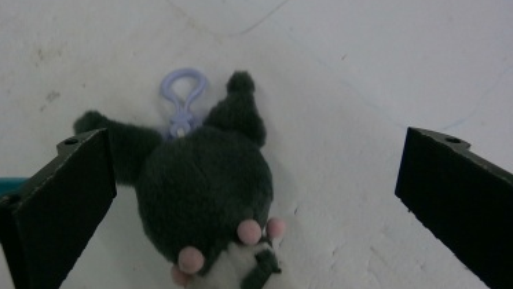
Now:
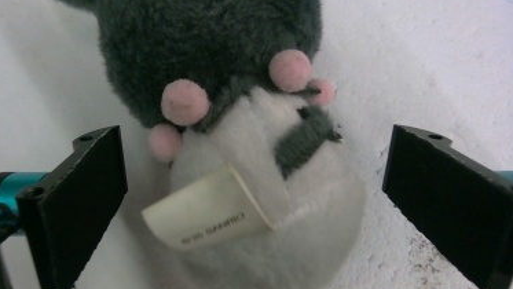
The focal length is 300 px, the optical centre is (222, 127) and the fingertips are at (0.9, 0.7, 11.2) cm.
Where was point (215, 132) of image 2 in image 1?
[208, 276]
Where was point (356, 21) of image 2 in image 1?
[307, 155]
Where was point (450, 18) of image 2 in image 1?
[372, 149]
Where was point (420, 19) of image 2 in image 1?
[350, 152]
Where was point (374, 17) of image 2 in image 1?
[319, 153]
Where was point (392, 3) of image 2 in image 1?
[330, 141]
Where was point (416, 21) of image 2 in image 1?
[347, 153]
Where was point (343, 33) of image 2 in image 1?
[298, 165]
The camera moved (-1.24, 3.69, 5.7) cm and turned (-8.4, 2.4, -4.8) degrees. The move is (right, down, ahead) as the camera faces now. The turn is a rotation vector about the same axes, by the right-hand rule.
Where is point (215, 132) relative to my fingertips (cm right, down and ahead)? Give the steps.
Match in image 1: (208, 276)
Lens distortion: small
Corrected for the turn = (208, 276) rotated by (8.4, -2.4, 4.8) degrees = (187, 223)
Shift in y = 223 - 132 = 91 px
Pixels from centre = 223 - 127 = 96 px
Depth = (focal length · move down - pixels from centre · move ahead) / shift = (300 · 3.69 - 96 · 5.7) / 91 = (1107 - 547.2) / 91 = 559.8 / 91 = 6.2 cm
Right of the camera = (x - centre x) · depth / focal length = (215 - 222) · 6.2 / 300 = -0.1 cm
Down from the camera = (y - centre y) · depth / focal length = (132 - 127) · 6.2 / 300 = 0.1 cm
Offset = (right, down, depth) - fingertips = (-0.1, 0.1, 6.2) - (0.9, 0.7, 11.2) = (-1.0, -0.6, -5.0) cm
Is that point where the fingertips would close? no
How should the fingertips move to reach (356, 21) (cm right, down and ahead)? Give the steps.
Match in image 1: (307, 155)
Lens distortion: small
Corrected for the turn = (307, 155) rotated by (8.4, -2.4, 4.8) degrees = (292, 117)
Shift in y = 117 - 21 = 96 px
Pixels from centre = 117 - 127 = -10 px
Depth = (focal length · move down - pixels from centre · move ahead) / shift = (300 · 3.69 - (-10) · 5.7) / 96 = (1107 - (-57)) / 96 = 1164 / 96 = 12.1 cm
Right of the camera = (x - centre x) · depth / focal length = (356 - 222) · 12.1 / 300 = 5.4 cm
Down from the camera = (y - centre y) · depth / focal length = (21 - 127) · 12.1 / 300 = -4.3 cm
Offset = (right, down, depth) - fingertips = (5.4, -4.3, 12.1) - (0.9, 0.7, 11.2) = (4.5, -5.0, 0.9) cm
Is that point where the fingertips would close? no
